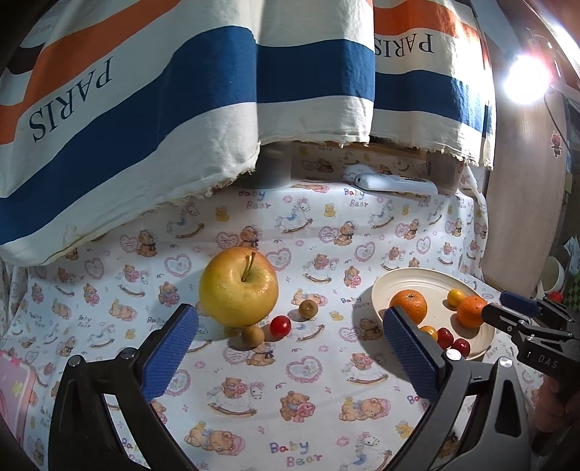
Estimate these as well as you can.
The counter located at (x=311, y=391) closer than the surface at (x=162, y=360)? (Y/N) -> N
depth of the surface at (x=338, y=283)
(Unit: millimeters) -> 318mm
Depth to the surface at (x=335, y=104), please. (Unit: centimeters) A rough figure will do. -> 17cm
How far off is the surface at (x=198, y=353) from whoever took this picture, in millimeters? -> 202mm
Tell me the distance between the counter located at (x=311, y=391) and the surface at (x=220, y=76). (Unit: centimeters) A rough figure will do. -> 26cm
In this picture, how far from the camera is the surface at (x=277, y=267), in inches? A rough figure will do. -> 12in
